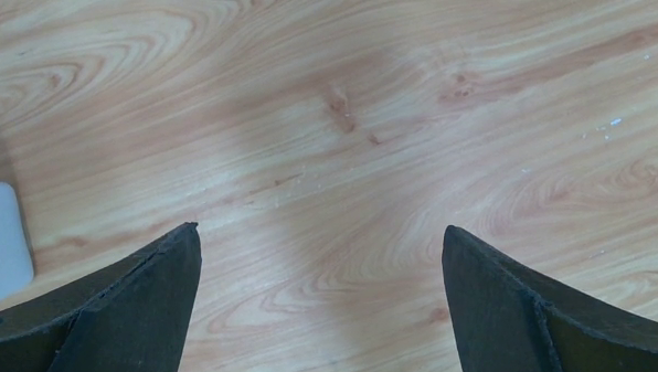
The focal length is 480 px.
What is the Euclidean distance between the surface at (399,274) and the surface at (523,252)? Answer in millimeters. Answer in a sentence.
It comes to 98 mm.

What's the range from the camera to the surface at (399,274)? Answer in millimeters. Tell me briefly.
Somewhere near 360 mm.

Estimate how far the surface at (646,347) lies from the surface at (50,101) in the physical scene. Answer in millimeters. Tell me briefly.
Close to 365 mm.

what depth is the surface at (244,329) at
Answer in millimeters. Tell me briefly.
354 mm or so.

